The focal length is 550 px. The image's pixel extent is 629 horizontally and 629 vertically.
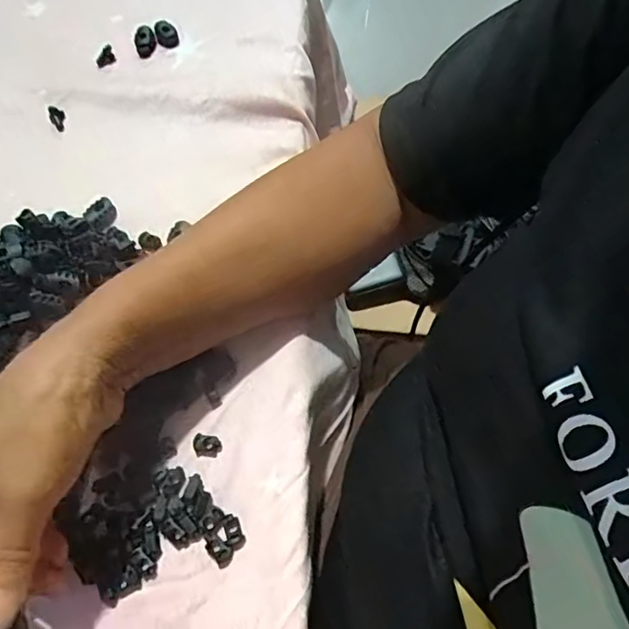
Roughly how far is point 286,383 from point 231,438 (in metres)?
0.046

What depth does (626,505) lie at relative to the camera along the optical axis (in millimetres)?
167

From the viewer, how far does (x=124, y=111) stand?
1.401 feet

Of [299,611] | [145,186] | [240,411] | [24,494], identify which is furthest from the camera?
[145,186]

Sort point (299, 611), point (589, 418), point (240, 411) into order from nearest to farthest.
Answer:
point (589, 418) < point (299, 611) < point (240, 411)

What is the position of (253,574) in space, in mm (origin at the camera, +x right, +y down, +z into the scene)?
(-33, 139, 295)

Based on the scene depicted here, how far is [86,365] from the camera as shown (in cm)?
25.2

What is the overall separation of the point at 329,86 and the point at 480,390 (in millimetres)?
453

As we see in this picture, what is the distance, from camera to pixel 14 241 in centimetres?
36.0

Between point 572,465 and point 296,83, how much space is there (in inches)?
14.09

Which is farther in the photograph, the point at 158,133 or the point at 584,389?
the point at 158,133

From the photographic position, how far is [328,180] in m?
0.325

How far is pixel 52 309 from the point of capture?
0.328 meters

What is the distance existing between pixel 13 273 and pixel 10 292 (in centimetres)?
1.2

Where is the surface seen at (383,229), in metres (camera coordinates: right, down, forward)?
(0.042, -0.052, 0.336)

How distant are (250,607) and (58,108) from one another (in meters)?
0.384

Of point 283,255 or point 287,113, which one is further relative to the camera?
point 287,113

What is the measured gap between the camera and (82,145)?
416 mm

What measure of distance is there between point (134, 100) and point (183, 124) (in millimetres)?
48

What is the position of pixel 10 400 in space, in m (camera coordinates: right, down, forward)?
(-0.134, 0.038, 0.241)

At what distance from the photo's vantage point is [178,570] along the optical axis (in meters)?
0.300

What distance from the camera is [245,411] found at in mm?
332

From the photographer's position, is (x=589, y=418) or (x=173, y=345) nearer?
(x=589, y=418)
